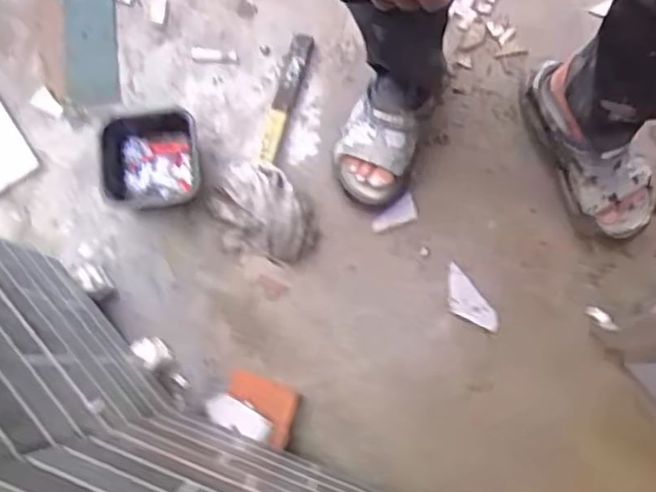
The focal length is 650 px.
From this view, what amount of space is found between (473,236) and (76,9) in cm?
77.9

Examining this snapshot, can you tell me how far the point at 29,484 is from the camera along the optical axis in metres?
0.422

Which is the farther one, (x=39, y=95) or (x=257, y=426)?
(x=39, y=95)

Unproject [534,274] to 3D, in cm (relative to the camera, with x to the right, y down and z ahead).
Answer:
(32.7, 4.6, 104.9)

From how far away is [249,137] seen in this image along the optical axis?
113.2 cm

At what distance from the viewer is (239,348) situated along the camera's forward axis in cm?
102.9

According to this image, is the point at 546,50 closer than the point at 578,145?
No

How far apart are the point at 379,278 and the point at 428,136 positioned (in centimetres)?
25.1

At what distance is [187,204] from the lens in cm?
106.6

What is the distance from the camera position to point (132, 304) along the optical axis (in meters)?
1.037

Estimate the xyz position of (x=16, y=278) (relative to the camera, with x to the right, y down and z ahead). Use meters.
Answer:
(-0.372, 0.039, 0.767)

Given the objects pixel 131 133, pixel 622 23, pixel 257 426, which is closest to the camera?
pixel 622 23

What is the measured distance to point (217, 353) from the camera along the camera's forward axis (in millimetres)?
1021

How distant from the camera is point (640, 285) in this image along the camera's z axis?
1.086 m

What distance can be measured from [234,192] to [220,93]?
0.637 ft

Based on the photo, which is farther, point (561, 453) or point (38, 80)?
point (38, 80)

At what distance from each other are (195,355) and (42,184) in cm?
38.4

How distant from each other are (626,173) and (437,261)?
1.011 ft

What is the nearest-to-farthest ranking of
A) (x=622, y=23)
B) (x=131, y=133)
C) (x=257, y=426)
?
(x=622, y=23) → (x=257, y=426) → (x=131, y=133)

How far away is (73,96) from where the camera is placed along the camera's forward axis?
1.095 meters

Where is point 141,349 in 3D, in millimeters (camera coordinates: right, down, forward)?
(-280, 156, 966)

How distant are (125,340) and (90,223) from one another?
0.223 metres

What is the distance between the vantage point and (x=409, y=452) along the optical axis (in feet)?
3.265
